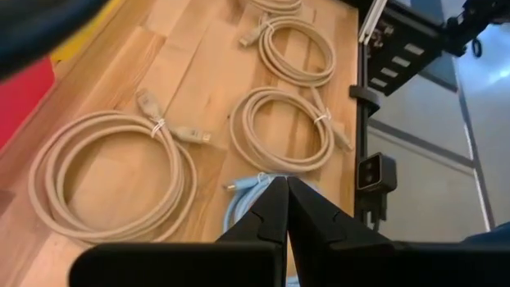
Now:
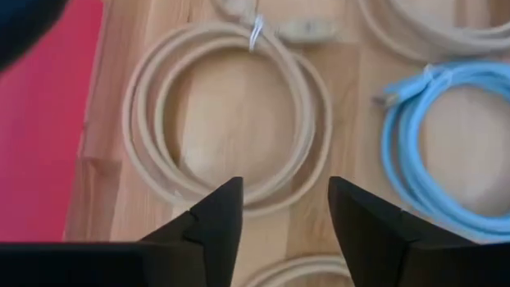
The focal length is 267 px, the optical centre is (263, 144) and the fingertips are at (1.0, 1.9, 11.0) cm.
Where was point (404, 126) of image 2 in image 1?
[238, 207]
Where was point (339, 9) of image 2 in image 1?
[218, 128]
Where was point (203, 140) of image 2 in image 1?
[95, 190]
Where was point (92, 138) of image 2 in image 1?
out of view
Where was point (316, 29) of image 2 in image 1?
[197, 135]
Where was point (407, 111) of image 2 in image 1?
[243, 198]
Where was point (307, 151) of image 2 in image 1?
[171, 210]
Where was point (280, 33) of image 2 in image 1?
[173, 131]
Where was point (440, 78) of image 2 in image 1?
[265, 181]
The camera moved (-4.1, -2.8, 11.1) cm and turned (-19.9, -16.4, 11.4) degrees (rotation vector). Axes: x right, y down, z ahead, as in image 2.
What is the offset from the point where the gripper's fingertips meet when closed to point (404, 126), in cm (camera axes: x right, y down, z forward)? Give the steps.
In image 1: (238, 207)
Lens distortion: small
Without the rotation = (238, 207) rotated by (19.9, 16.4, -11.4) degrees = (319, 109)
Parallax in x = 319 - 404 = -85 px
Pixels from centre = 319 - 263 = 56 px
Depth = (focal length * move right - pixels from centre * move ahead) / parallax = (267 * (-4.1) - 56 * 11.1) / (-85) = (-1094.7 - 621.6) / (-85) = -1716.3 / (-85) = 20.2 cm
Right of the camera ~ 10.9 cm
Down from the camera ~ -1.4 cm
From the fingertips = (right, down, depth) - fingertips = (10.9, -1.4, 20.2) - (1.0, 1.9, 11.0) = (9.9, -3.3, 9.2) cm
Would the fingertips close on that exact spot? no
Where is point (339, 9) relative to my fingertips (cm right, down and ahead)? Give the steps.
In image 1: (218, 128)
Lens distortion: small
Without the rotation = (218, 128) rotated by (19.9, 16.4, -11.4) degrees = (282, 32)
Parallax in x = 282 - 339 = -57 px
Pixels from centre = 282 - 263 = 19 px
Depth = (focal length * move right - pixels from centre * move ahead) / parallax = (267 * (-4.1) - 19 * 11.1) / (-57) = (-1094.7 - 210.9) / (-57) = -1305.6 / (-57) = 22.9 cm
Right of the camera ~ 6.6 cm
Down from the camera ~ -11.8 cm
From the fingertips = (right, down, depth) - fingertips = (6.6, -11.8, 22.9) - (1.0, 1.9, 11.0) = (5.6, -13.7, 11.9) cm
Would the fingertips close on that exact spot? no
